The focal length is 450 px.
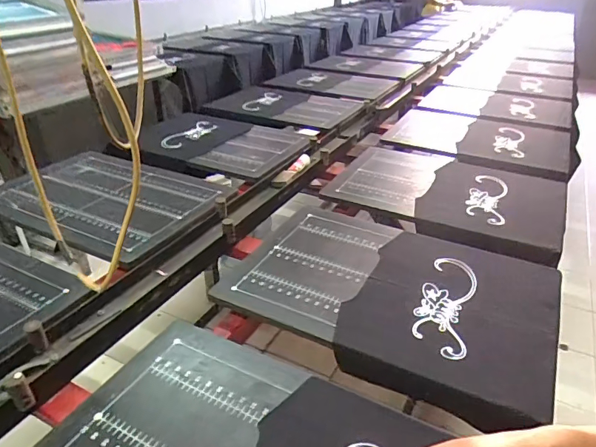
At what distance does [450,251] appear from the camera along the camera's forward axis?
3.265 feet

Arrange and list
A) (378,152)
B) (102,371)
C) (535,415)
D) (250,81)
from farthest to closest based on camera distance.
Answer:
(250,81) > (378,152) > (102,371) > (535,415)

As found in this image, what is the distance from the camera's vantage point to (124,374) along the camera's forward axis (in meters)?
0.701

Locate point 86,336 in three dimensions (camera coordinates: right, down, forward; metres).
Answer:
(-0.358, 0.192, 0.767)

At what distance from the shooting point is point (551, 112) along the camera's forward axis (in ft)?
6.687

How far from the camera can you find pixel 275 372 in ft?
2.308

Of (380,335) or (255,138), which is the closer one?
(380,335)

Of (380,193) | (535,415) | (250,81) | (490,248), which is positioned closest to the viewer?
(535,415)

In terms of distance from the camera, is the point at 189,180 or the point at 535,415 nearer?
the point at 535,415

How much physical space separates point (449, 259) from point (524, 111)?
1381mm

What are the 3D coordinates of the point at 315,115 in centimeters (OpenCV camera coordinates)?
(7.5, -47.1, 193.9)

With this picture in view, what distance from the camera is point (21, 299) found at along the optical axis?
0.845 metres

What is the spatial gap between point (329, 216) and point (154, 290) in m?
0.479

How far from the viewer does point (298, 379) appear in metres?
0.692

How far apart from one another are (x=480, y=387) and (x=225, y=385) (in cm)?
38.9

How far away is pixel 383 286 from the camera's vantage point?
34.95 inches

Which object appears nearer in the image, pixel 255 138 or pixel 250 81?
pixel 255 138

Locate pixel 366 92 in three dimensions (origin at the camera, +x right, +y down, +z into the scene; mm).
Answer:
(409, -775, 2640)

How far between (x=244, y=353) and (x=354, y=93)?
83.06 inches

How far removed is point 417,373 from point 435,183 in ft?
2.456

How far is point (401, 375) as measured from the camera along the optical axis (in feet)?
2.357

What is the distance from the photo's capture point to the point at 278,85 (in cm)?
253.5

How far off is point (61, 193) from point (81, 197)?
71 millimetres
